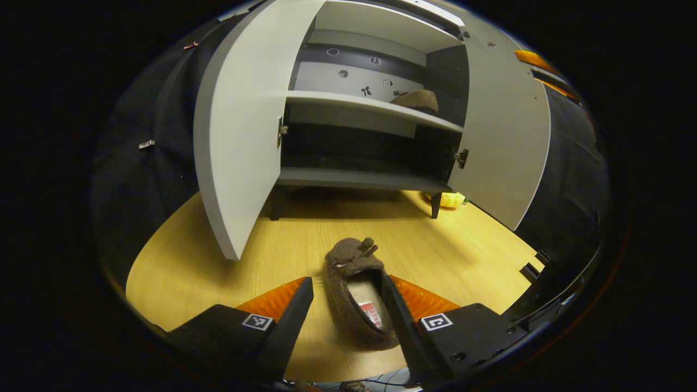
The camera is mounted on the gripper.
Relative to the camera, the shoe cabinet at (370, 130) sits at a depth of 25 inches.
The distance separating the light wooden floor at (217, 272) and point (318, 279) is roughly 8 inches.
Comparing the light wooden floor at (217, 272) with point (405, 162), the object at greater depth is point (405, 162).
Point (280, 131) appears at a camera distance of 11 inches.
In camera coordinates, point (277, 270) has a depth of 11 inches.
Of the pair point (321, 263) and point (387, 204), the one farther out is point (387, 204).
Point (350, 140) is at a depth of 25 inches.
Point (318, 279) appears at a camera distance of 11 inches.
